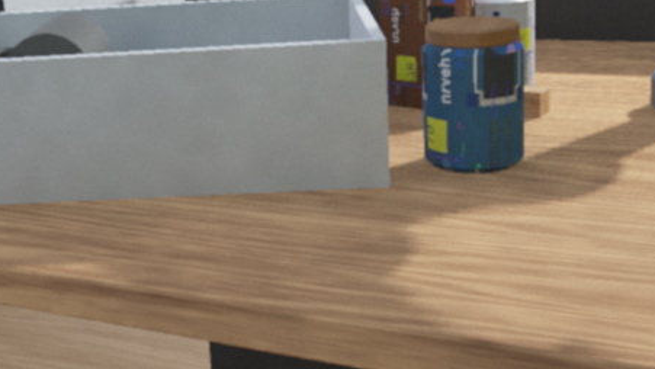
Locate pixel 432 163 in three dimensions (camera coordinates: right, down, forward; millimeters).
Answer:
(87, -18, 938)

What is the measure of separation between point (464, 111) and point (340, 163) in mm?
109

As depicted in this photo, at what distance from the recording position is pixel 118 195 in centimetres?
88.6

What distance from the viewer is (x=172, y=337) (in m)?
2.233

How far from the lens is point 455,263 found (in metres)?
0.732

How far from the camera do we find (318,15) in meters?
1.141

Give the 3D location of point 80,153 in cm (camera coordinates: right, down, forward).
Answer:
(-20.0, -2.5, 87.4)

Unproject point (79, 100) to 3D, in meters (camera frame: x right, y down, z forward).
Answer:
(-0.198, -0.067, 0.861)

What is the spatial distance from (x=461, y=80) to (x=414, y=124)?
0.195m

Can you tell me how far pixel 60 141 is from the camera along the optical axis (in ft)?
2.856

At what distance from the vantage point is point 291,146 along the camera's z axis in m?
0.881

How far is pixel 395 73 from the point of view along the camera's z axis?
1.150 m

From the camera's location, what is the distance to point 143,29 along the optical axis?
3.727 ft

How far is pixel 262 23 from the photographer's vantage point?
1141mm
